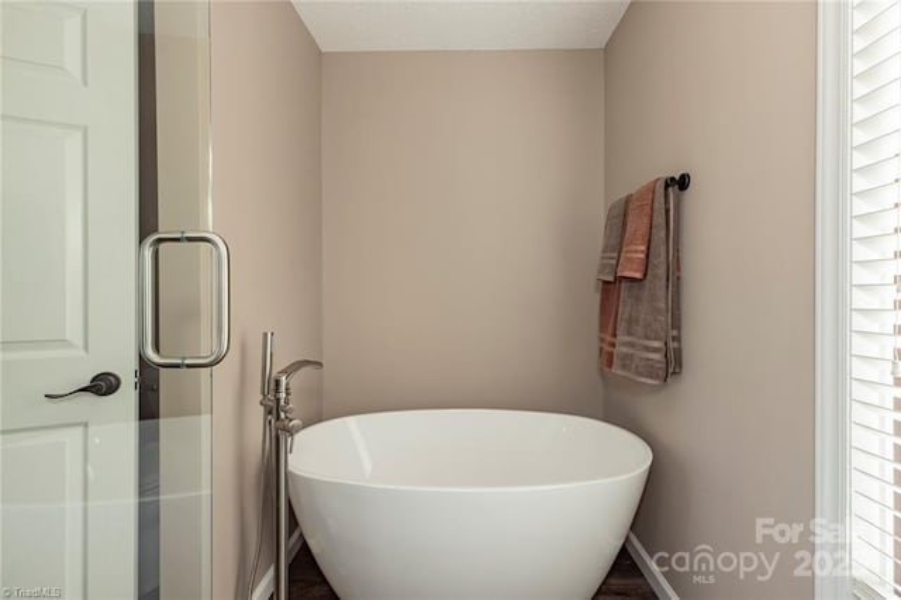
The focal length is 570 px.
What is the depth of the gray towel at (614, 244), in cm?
237.9
